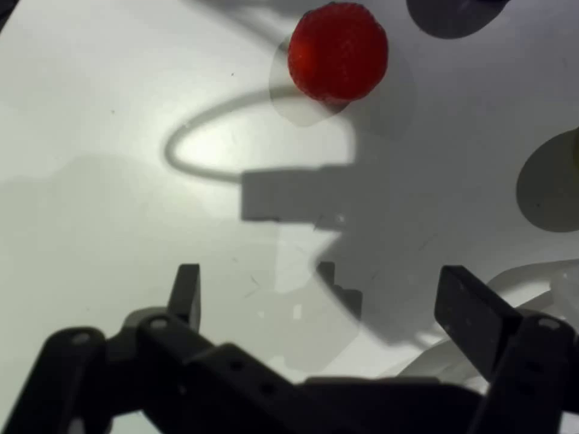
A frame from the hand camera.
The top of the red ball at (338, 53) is 4 centimeters above the work surface.
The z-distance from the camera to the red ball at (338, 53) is 19 centimeters.
